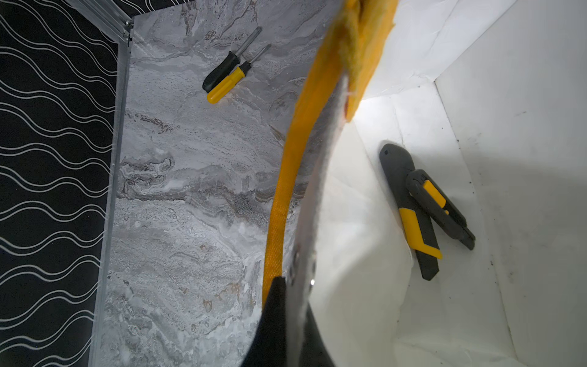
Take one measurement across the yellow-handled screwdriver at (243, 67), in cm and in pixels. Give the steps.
Actual span: about 14.3 cm
Opposite edges: (208, 101), (270, 43)
Apparent span = sqrt((270 - 208)^2 + (101 - 43)^2) = 85 px
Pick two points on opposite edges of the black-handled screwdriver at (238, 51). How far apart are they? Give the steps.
Actual span: about 14.7 cm
Opposite edges: (204, 90), (261, 27)
Apparent span = sqrt((261 - 204)^2 + (90 - 27)^2) = 85 px
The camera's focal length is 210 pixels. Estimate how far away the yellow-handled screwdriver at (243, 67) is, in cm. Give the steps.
Distance from the camera = focal length * actual span / apparent span = 210 * 14.3 / 85 = 35.3 cm
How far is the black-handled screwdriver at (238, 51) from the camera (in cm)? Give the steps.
Distance from the camera = focal length * actual span / apparent span = 210 * 14.7 / 85 = 36.3 cm
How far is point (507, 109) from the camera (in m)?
0.213
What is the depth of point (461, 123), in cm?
26.6
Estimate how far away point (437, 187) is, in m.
0.247
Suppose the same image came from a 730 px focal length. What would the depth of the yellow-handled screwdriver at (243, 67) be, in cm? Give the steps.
Distance from the camera = focal length * actual span / apparent span = 730 * 14.3 / 85 = 122.8 cm
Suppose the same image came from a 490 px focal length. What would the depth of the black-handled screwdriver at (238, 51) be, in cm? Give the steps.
Distance from the camera = focal length * actual span / apparent span = 490 * 14.7 / 85 = 84.7 cm
